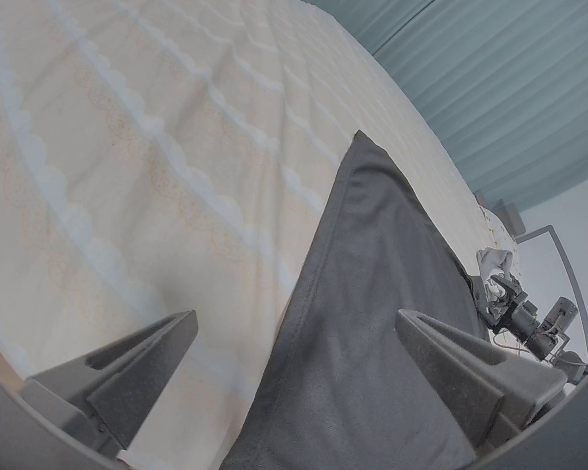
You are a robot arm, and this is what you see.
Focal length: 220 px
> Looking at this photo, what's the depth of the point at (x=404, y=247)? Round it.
27 cm.
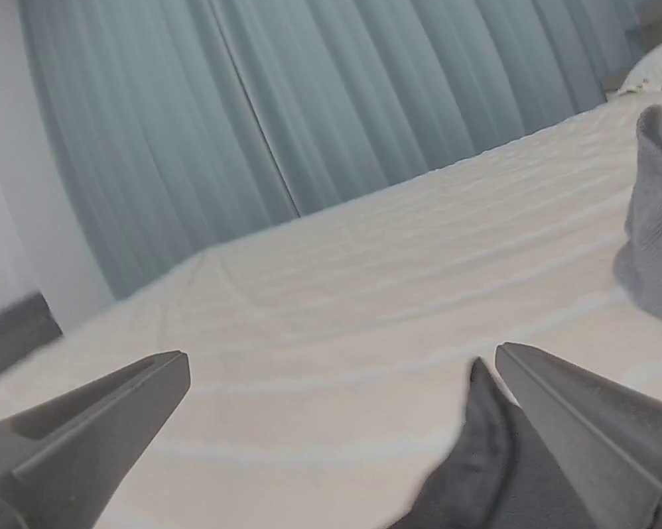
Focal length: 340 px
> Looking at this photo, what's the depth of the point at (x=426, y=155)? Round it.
126 cm.
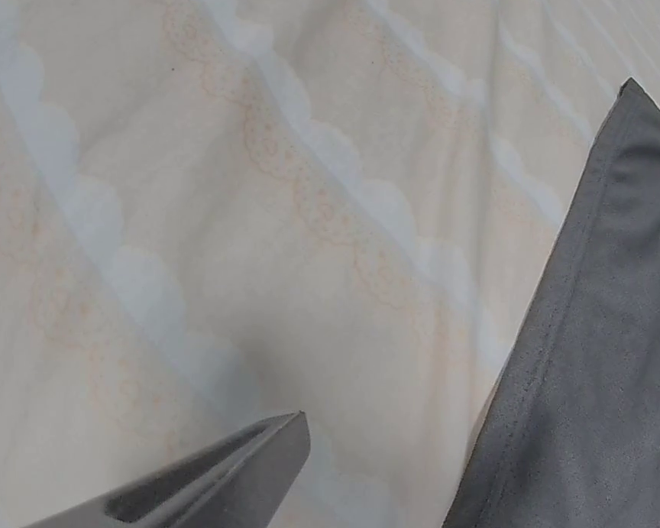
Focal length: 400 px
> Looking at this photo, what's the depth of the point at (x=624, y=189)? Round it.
19 cm.
